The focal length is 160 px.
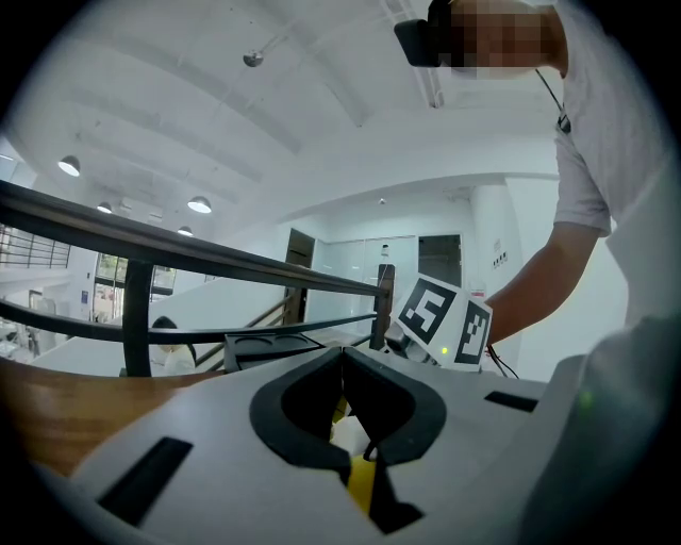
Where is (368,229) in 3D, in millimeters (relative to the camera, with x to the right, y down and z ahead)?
(797, -1296, 4730)

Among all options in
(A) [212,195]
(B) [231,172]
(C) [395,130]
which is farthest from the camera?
(A) [212,195]

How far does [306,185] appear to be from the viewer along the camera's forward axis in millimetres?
3009

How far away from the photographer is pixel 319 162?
2.927 meters

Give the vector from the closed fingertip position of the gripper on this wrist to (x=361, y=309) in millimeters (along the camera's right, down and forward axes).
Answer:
(496, 935, 4088)

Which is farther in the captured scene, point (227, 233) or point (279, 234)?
point (227, 233)

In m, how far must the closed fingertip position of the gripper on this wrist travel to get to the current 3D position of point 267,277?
0.478

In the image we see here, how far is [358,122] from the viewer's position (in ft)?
7.956

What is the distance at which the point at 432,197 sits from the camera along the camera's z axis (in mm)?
3897

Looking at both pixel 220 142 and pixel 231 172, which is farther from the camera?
pixel 231 172

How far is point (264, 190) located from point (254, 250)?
176.7 centimetres

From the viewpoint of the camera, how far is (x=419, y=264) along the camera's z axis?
4.405 meters

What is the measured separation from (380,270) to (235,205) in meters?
5.736

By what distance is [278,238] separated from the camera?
3.750 meters

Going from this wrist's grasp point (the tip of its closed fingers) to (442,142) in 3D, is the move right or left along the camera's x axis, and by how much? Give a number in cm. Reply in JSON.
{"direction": "right", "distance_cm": 141.4}

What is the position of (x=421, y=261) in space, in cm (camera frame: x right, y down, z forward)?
(231.3, -31.7, 439.2)

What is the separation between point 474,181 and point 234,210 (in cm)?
659.2

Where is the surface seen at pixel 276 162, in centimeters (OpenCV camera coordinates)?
(-178.6, -297.2, 367.1)

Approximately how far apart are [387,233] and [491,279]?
2.845 meters

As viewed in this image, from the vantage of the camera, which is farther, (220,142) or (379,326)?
(220,142)

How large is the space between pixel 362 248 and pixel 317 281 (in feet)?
13.762

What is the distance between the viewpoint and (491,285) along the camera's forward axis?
7.244 feet

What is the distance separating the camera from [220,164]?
11.027ft

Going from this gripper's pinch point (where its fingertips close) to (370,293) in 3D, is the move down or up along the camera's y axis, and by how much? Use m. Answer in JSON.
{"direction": "down", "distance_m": 0.120}

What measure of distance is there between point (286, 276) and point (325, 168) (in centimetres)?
302.5

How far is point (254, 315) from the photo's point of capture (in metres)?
2.210

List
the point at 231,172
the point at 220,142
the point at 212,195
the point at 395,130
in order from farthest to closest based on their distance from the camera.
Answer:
the point at 212,195
the point at 231,172
the point at 220,142
the point at 395,130
